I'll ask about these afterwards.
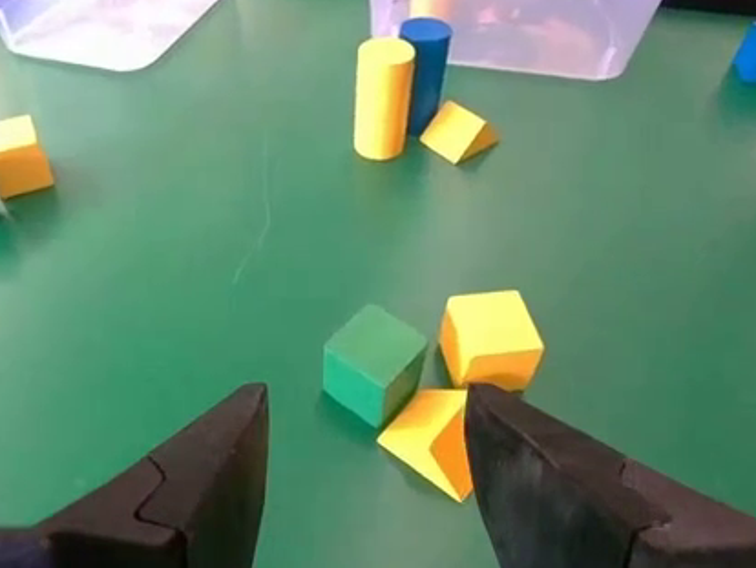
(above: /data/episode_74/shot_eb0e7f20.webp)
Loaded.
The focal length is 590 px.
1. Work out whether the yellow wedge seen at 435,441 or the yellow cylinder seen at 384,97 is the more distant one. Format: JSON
{"value": "yellow cylinder"}
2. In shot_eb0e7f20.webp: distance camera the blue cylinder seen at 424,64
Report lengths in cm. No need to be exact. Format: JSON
{"value_cm": 33}
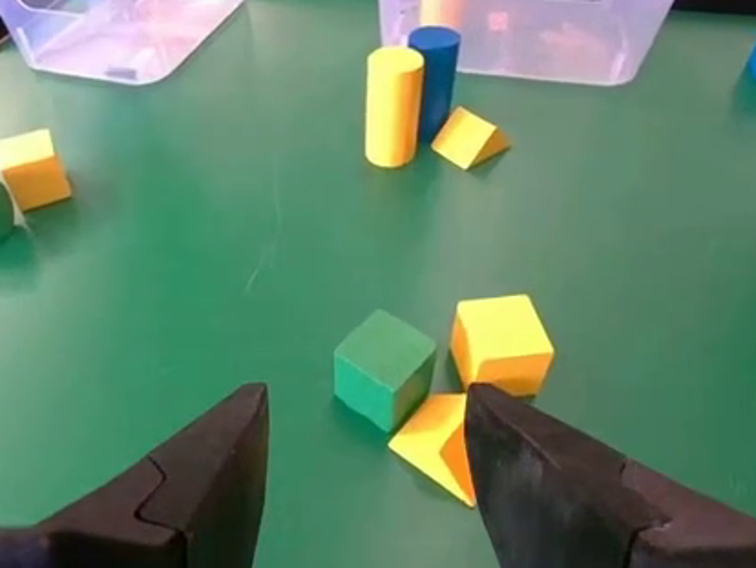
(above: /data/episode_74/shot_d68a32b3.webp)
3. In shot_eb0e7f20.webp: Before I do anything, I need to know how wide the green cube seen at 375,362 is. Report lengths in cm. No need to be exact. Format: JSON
{"value_cm": 4}
